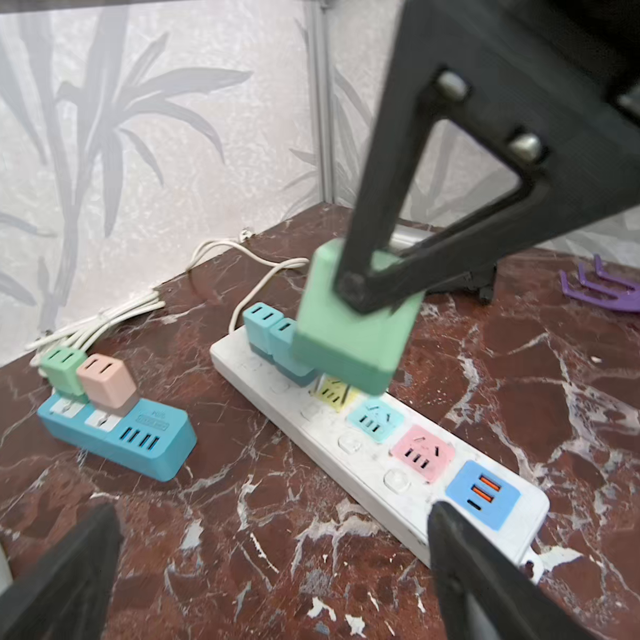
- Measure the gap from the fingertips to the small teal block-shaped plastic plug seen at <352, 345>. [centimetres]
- 6.5 centimetres.
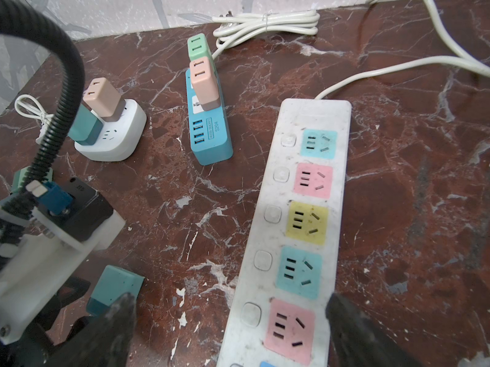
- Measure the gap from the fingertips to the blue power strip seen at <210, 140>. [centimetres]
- 19.8 centimetres.
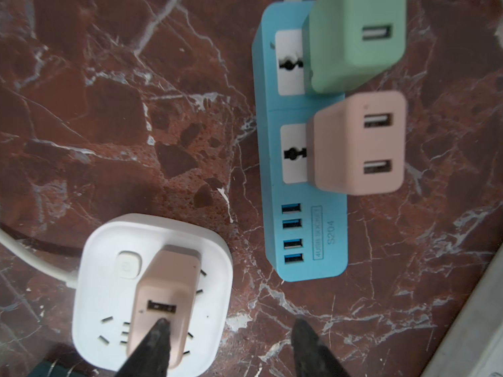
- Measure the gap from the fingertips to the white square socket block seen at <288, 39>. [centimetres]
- 14.8 centimetres.
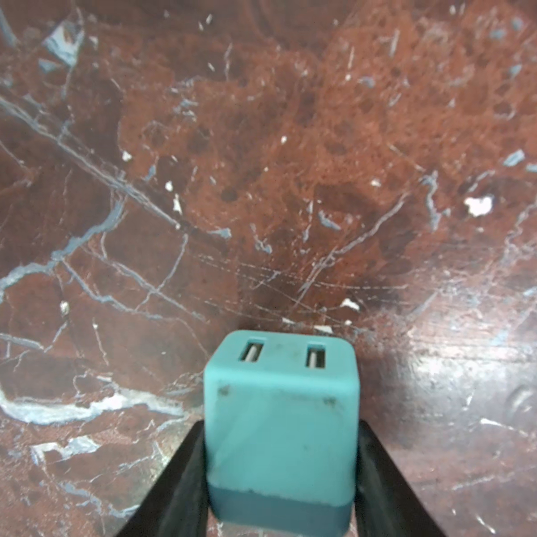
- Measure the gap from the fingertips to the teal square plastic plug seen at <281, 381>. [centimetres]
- 3.3 centimetres.
